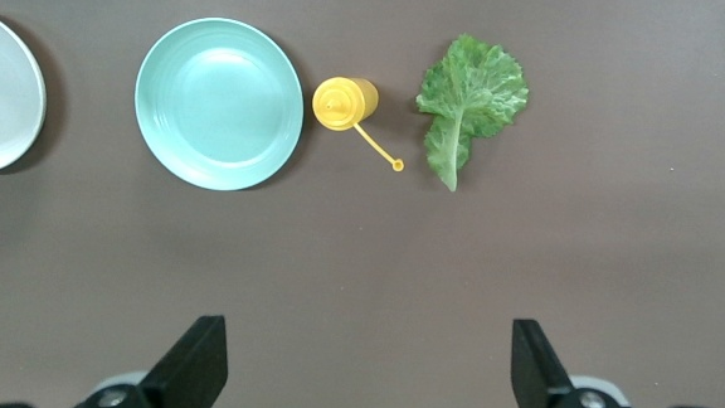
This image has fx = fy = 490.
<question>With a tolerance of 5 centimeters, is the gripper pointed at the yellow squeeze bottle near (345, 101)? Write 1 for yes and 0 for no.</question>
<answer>0</answer>
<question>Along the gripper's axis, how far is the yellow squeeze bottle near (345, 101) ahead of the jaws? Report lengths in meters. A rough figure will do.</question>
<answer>0.28 meters</answer>
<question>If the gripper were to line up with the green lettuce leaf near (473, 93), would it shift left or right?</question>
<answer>right</answer>
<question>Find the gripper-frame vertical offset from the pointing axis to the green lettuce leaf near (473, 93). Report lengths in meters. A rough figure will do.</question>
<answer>up by 0.08 meters</answer>
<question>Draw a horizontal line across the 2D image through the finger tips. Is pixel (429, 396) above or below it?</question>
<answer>below</answer>
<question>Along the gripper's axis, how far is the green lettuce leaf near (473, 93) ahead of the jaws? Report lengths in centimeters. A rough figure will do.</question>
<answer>40 centimeters</answer>
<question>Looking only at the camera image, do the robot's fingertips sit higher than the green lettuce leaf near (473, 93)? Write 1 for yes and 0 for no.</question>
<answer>0</answer>
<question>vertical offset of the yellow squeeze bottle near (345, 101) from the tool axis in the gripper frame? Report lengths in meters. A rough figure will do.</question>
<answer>up by 0.07 meters</answer>
